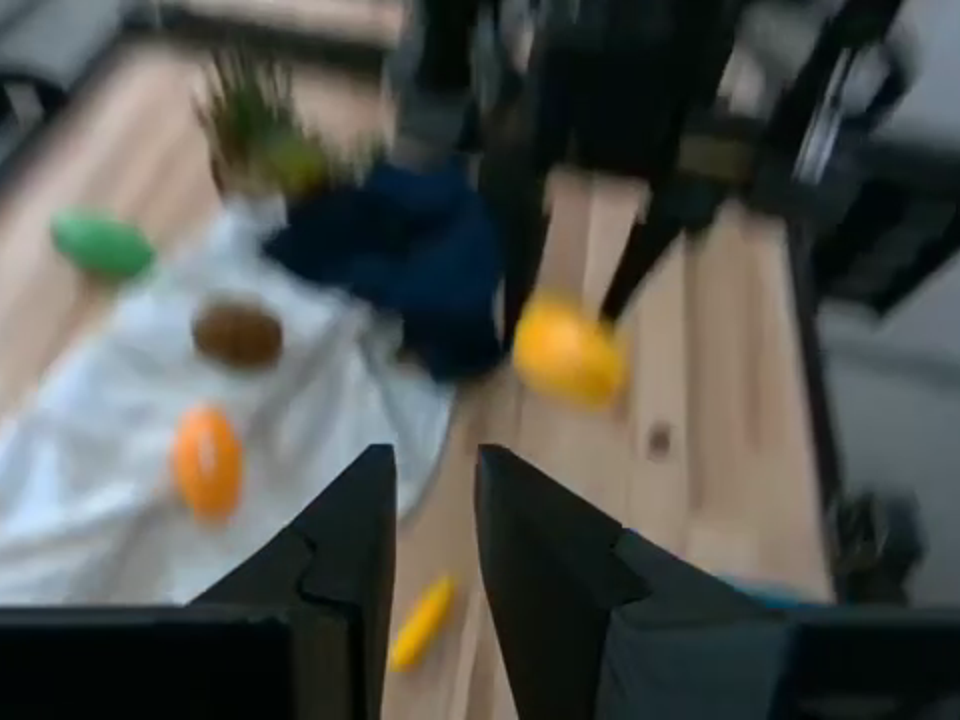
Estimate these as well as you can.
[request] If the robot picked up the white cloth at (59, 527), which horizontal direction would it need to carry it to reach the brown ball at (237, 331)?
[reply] Right.
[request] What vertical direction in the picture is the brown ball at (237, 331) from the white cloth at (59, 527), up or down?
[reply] Up.
